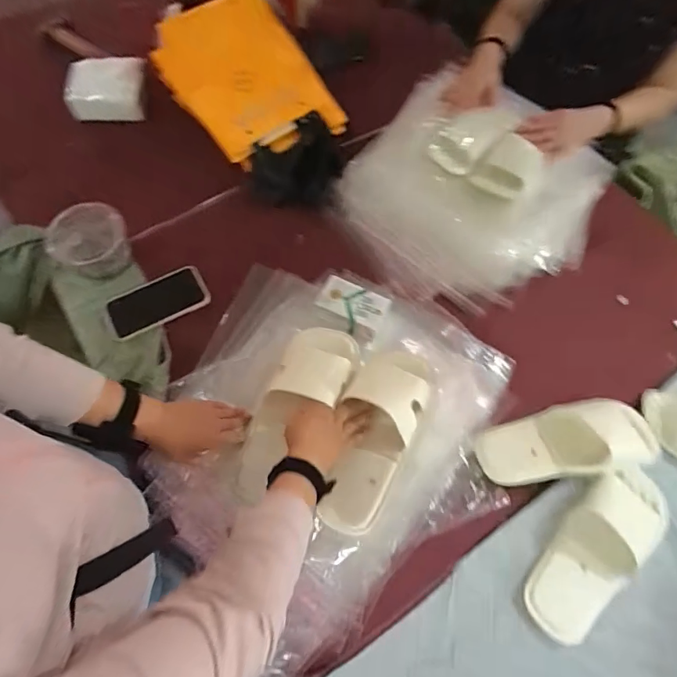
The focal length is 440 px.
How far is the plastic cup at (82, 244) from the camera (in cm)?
73.0
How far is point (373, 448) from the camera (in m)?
0.577
